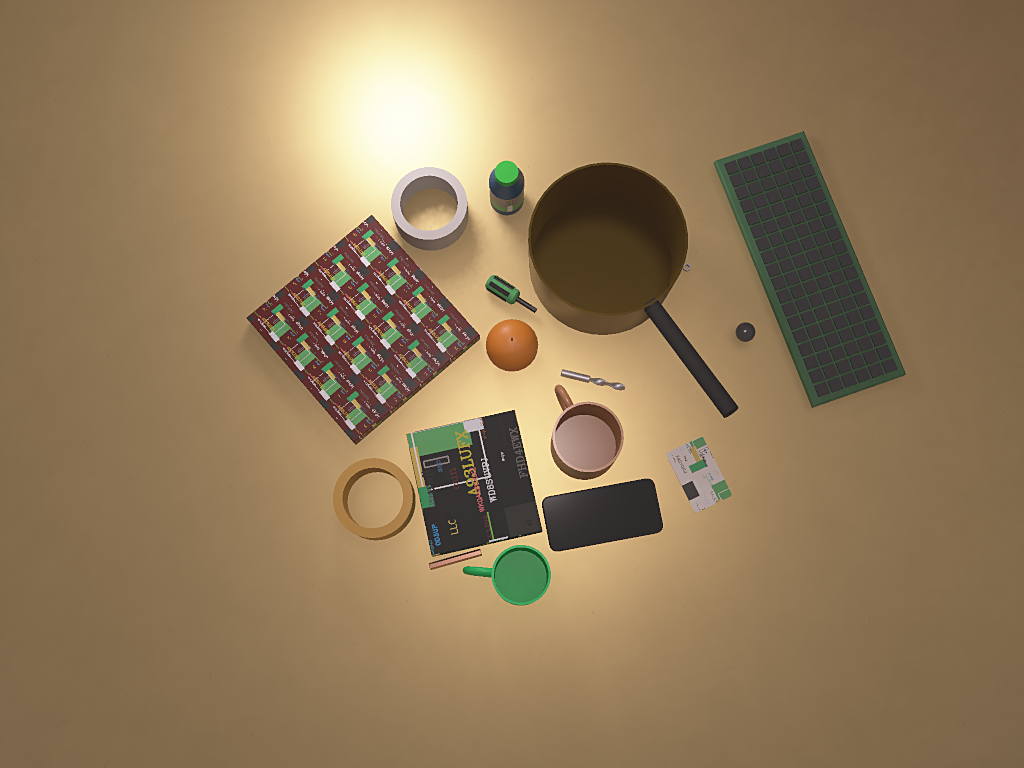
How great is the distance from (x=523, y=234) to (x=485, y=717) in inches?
24.86

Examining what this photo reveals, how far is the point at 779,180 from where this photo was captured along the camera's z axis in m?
1.62

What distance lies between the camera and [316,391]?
155.5 cm

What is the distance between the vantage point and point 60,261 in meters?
1.61

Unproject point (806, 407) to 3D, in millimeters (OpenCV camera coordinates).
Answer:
(386, 31, 1577)

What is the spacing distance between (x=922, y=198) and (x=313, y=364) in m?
0.85

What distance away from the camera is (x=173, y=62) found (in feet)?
5.48

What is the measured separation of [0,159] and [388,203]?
0.54m

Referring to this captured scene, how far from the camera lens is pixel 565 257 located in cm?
161.1

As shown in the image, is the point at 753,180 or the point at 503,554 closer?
the point at 503,554

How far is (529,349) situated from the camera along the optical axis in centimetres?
153.6

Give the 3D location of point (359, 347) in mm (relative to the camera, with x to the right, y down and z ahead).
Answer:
(-199, -48, 1566)

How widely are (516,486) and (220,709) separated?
1.519ft

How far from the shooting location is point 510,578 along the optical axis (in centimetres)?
153.1

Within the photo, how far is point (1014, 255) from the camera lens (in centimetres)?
161.6
